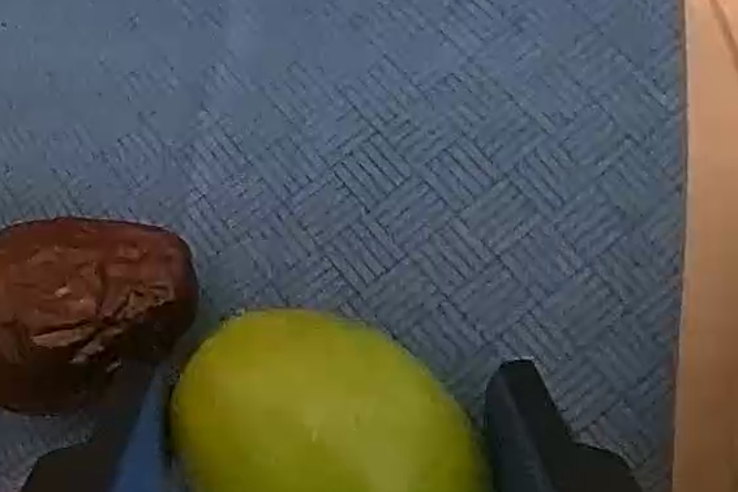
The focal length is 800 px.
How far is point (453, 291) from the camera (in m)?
0.135
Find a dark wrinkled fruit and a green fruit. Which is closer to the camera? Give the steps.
Dark wrinkled fruit: pixel (61, 300), depth ≈ 12.3 cm
Green fruit: pixel (322, 448), depth ≈ 10.0 cm
Depths: 10.0 < 12.3
Answer: green fruit
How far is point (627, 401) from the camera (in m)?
0.123
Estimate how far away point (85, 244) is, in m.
0.128
